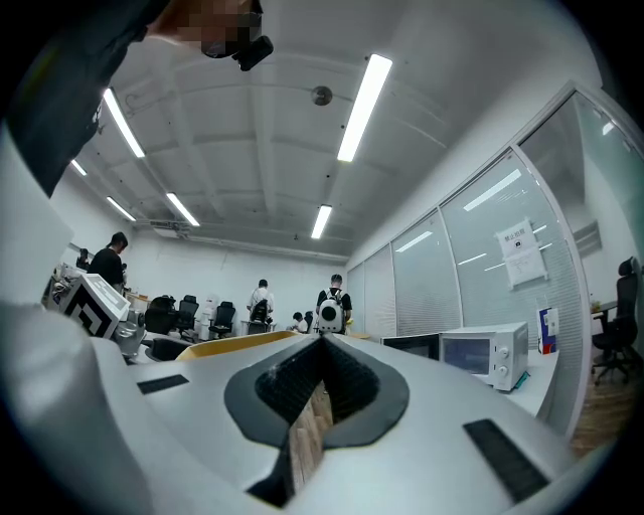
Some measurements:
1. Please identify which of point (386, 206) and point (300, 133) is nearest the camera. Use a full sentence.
Of point (386, 206) and point (300, 133), the lower depth value goes to point (300, 133).
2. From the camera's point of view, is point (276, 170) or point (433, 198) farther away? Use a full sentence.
Given point (433, 198) and point (276, 170), the farther one from the lens is point (276, 170).
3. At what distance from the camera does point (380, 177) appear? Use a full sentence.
From where the picture was taken, point (380, 177) is about 2.63 m away.
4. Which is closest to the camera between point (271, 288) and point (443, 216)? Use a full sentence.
From the camera's viewpoint, the closer of point (271, 288) and point (443, 216) is point (443, 216).
